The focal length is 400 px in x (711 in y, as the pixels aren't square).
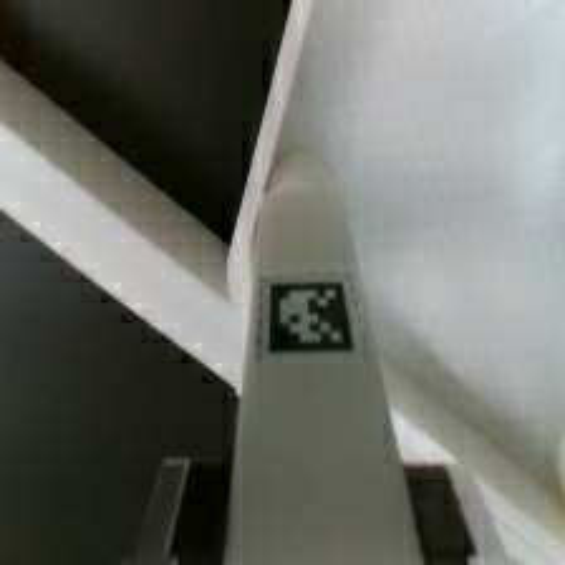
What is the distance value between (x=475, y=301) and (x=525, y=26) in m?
0.069

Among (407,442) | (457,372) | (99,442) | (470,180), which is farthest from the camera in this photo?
(99,442)

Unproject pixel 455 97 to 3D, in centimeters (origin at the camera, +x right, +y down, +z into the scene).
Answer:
(7.0, -4.3, 16.7)

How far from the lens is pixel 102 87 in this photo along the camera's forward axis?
17.4 centimetres

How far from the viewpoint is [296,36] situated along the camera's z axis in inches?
5.97

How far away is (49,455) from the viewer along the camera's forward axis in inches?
8.62

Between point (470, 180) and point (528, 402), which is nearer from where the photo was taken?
point (470, 180)

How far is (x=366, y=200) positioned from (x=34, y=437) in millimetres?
190

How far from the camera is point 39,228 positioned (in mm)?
154

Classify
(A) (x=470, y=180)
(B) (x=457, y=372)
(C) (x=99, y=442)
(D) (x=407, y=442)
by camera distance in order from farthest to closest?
(C) (x=99, y=442)
(B) (x=457, y=372)
(A) (x=470, y=180)
(D) (x=407, y=442)

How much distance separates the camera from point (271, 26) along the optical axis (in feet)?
0.541

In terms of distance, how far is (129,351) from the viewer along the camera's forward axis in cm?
20.3

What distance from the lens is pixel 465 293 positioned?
186mm

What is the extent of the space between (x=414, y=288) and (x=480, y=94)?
5.4 centimetres

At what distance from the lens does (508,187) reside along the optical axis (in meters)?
0.175

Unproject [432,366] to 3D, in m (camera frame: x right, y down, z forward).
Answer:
(0.072, 0.025, 0.196)

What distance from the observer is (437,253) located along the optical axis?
0.600 ft

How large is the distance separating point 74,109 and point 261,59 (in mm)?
84

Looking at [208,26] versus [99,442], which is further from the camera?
[99,442]

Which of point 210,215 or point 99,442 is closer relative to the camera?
point 210,215

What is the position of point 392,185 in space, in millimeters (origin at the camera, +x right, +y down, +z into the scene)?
(47, -23, 177)

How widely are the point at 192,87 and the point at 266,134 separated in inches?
1.47
